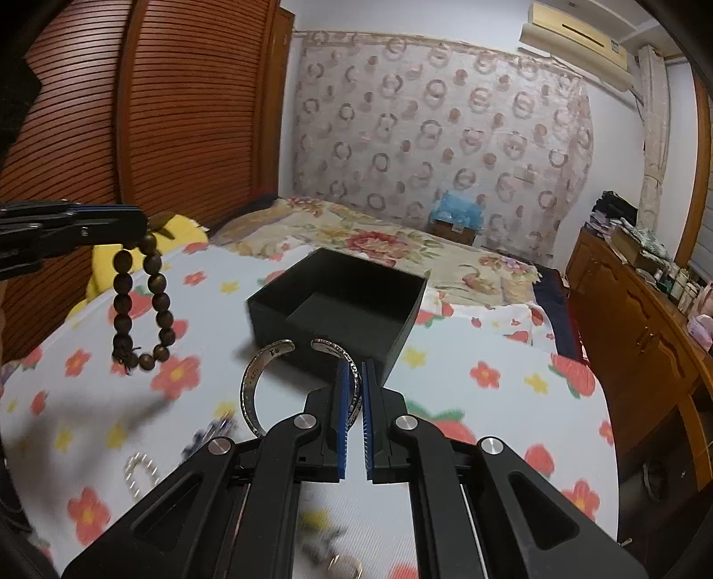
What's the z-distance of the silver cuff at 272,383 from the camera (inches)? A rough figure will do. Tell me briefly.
The depth is 9 inches.
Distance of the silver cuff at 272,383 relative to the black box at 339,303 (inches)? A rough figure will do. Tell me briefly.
Around 5 inches, point to point.
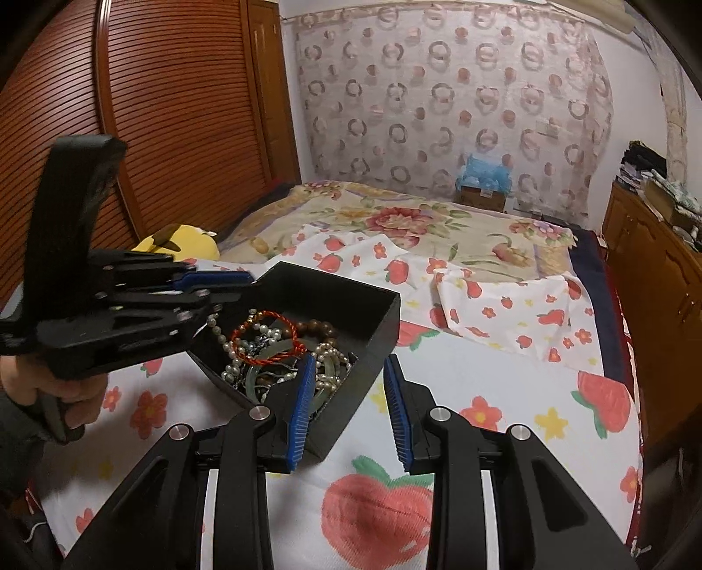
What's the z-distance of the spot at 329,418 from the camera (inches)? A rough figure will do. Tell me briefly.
The depth is 6 inches.
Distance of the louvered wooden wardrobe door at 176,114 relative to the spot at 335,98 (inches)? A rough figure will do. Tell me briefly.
Around 55 inches, point to point.
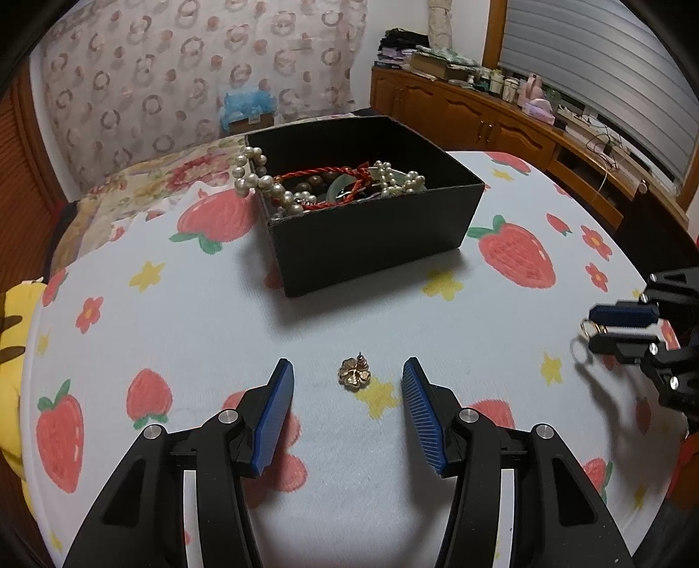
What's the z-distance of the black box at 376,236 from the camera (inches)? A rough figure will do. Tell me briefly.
The depth is 5 inches.
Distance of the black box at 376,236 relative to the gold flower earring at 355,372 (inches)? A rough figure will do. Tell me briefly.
Around 3 inches, point to point.
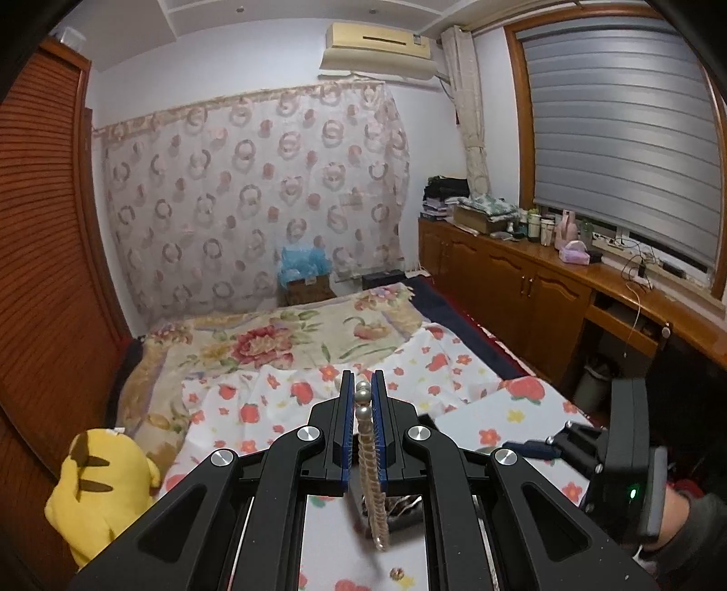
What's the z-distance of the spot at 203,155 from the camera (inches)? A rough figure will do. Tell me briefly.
The depth is 57 inches.
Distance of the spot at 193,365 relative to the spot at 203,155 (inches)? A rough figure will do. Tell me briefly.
Around 55 inches, point to point.
